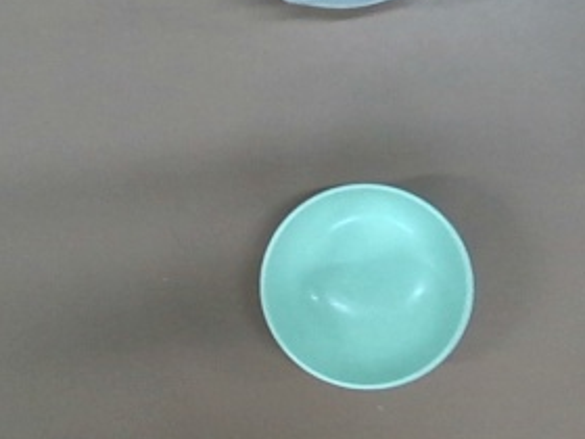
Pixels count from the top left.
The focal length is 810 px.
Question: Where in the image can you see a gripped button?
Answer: Not in this picture

